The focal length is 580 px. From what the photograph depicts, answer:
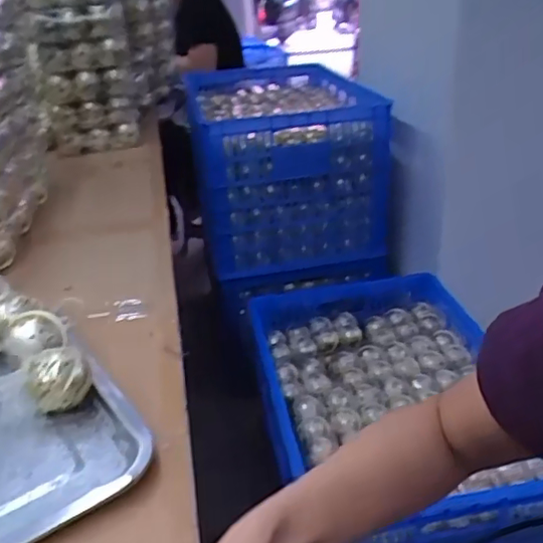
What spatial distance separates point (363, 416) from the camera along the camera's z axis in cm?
112.7

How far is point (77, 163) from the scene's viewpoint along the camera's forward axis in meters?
1.213

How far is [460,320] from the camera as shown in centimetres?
144.0

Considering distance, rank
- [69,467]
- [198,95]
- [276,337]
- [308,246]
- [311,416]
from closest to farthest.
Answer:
[69,467]
[311,416]
[276,337]
[308,246]
[198,95]

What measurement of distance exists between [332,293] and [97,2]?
847mm

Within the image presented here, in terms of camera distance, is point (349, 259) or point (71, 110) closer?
point (71, 110)

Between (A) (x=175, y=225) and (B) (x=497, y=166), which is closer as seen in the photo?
(B) (x=497, y=166)

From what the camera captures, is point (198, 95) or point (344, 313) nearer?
point (344, 313)

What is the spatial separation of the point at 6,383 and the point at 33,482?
8.8cm

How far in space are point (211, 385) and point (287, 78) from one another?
1.120 meters

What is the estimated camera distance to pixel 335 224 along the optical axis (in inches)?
61.02

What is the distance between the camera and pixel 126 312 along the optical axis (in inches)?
26.44

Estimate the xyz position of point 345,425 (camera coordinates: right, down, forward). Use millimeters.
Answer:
(141, 295, 1104)

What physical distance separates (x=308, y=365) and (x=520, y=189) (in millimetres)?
721

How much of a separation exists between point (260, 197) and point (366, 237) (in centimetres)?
31.7

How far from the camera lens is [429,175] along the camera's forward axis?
153.8 cm

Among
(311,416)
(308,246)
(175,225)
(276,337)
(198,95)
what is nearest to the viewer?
(311,416)

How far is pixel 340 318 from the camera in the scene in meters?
1.454

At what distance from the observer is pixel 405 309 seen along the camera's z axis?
147.4cm

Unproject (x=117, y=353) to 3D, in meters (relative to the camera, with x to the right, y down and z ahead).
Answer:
(-0.159, 0.085, 0.598)

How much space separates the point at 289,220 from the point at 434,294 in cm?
42.4

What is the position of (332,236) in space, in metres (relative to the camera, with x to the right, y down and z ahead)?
(0.165, -0.094, 1.565)

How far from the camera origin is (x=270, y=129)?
4.630 feet
